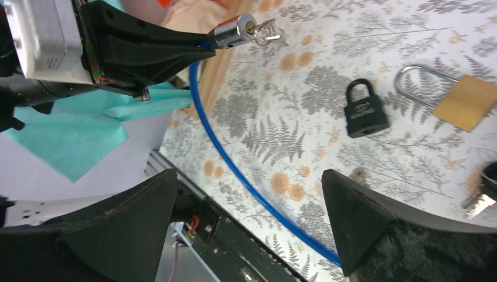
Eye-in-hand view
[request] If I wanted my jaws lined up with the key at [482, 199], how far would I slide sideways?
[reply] right by 26.0 centimeters
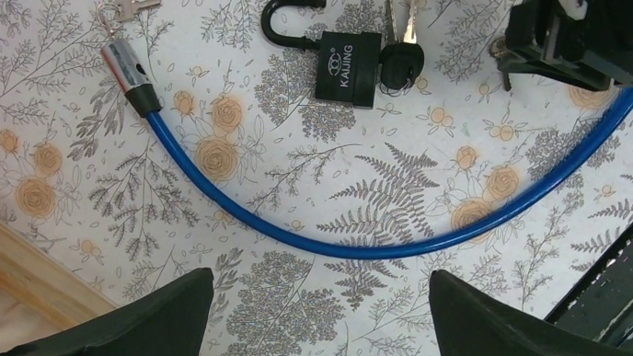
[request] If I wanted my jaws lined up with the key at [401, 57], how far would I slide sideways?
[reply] right by 6.1 centimeters
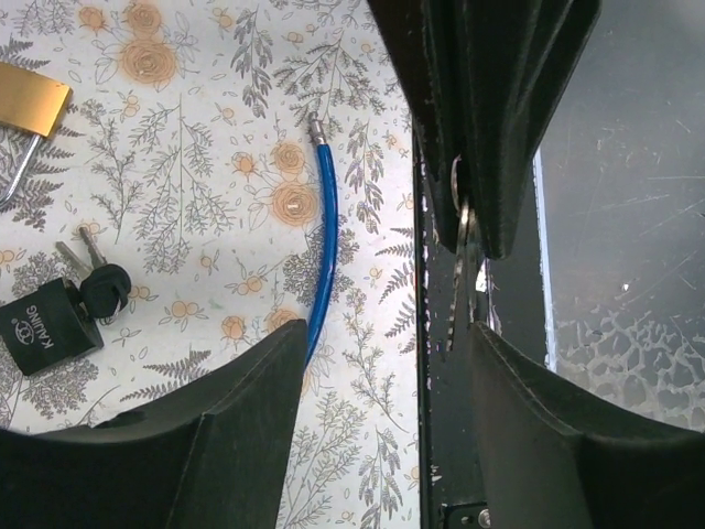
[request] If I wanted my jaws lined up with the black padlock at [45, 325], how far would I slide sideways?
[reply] left by 23.8 centimeters
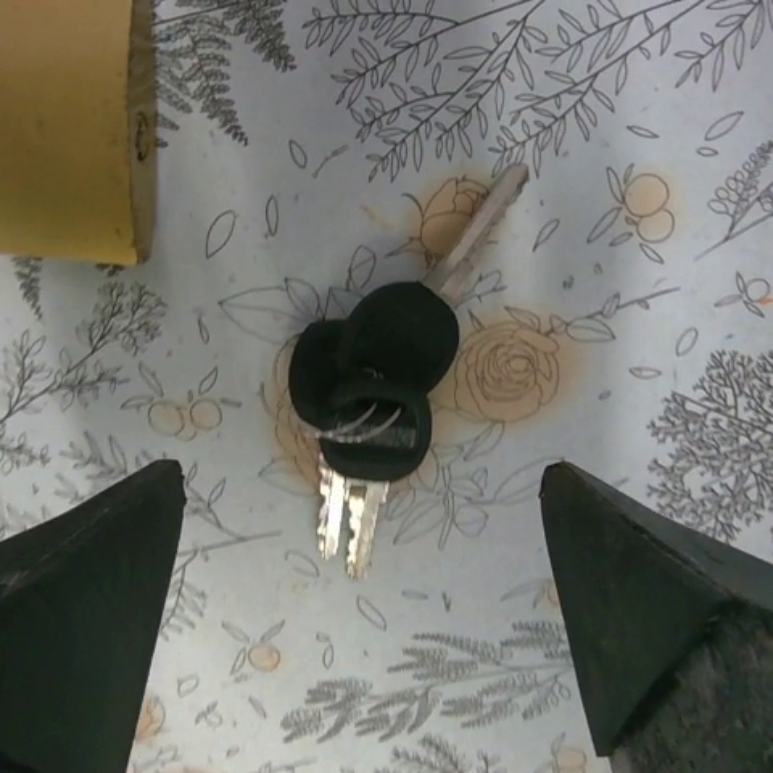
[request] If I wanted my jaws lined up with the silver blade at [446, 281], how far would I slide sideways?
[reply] right by 2.0 centimeters
